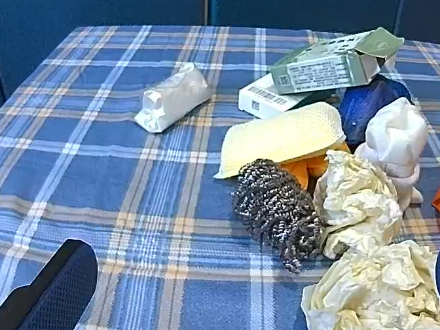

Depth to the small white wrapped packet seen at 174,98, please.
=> 32.3 cm
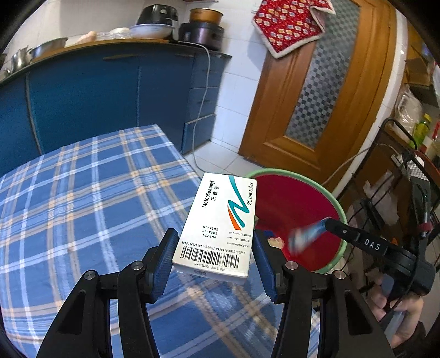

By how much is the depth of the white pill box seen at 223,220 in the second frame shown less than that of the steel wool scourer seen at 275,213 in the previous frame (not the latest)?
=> 9.5 cm
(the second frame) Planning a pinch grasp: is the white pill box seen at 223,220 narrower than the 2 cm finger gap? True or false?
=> false
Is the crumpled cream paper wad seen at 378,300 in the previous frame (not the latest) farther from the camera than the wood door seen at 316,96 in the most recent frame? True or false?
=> false
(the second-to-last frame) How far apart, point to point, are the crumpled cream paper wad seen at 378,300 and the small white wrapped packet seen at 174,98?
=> 22.5 cm
